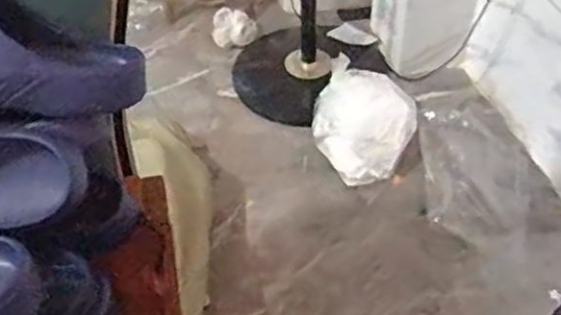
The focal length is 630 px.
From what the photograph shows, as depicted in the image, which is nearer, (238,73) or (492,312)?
(492,312)

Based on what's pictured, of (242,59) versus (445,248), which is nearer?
(445,248)

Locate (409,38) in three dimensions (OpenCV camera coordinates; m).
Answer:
(0.332, -0.308, 1.633)

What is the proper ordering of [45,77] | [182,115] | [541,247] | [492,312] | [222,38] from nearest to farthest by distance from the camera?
[45,77] < [492,312] < [541,247] < [182,115] < [222,38]

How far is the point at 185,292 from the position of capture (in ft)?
4.02

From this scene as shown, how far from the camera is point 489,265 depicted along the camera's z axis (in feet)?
4.07

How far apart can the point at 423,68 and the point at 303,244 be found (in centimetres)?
61.8

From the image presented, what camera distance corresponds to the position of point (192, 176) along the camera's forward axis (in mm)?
1318

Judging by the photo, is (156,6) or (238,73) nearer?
(238,73)

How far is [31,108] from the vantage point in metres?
0.55

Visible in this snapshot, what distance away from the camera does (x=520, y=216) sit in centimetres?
130.6

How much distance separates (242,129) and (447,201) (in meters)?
0.54

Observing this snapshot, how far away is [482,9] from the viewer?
4.955 feet

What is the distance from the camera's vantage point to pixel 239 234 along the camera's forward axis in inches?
52.45

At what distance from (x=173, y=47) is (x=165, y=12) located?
158 millimetres

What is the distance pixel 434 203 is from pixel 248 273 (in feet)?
1.37

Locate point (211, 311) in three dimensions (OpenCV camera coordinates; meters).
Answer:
(-0.135, 0.298, 1.227)

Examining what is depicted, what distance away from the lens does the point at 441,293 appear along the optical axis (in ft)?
3.98

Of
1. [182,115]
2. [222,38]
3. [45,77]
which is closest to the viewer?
[45,77]

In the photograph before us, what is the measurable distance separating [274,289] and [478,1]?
0.84 meters

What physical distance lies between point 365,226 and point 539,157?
1.379ft

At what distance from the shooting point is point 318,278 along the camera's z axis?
1294 mm

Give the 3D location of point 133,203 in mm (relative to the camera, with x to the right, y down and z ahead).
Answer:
(-156, 48, 660)
